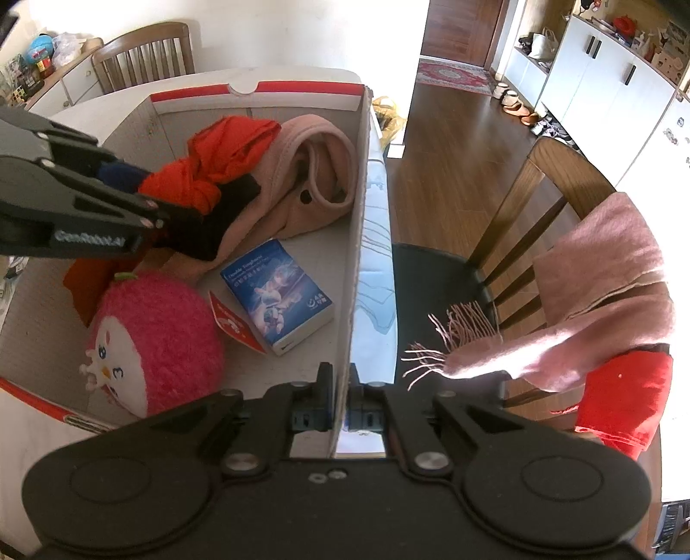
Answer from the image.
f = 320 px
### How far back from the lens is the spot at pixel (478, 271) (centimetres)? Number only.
66.3

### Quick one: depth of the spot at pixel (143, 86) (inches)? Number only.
17.9

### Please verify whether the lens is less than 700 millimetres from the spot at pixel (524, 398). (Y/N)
Y

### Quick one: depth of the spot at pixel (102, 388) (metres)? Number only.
0.160

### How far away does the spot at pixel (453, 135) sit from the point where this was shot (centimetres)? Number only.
161.2

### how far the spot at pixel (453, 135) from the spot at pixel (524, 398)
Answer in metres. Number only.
1.626

